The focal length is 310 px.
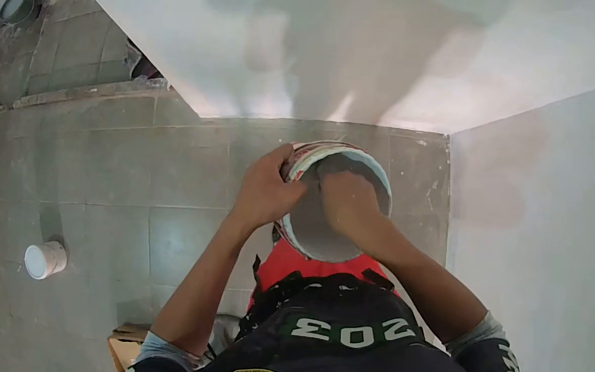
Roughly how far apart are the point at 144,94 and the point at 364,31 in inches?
45.80

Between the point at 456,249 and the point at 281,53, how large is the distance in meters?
1.232

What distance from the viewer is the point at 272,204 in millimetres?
397

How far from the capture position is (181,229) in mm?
1370

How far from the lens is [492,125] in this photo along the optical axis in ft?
3.804

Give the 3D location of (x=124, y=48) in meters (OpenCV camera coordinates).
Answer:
(-0.899, -0.743, 1.329)

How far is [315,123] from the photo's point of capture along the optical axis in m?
1.489

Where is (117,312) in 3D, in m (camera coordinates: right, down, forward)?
(-0.910, 0.633, 1.277)

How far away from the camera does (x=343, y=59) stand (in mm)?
761

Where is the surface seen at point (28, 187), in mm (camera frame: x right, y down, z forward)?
(-1528, -22, 1270)

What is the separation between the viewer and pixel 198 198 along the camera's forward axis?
1394 millimetres

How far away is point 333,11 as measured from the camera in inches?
20.78

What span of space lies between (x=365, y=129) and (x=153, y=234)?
1.142 metres

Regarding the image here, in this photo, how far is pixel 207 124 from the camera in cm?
141.3

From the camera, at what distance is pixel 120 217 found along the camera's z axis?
4.371 ft

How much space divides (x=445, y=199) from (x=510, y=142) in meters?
0.522

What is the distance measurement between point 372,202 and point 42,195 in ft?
5.703

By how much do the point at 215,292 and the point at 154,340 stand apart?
0.108m
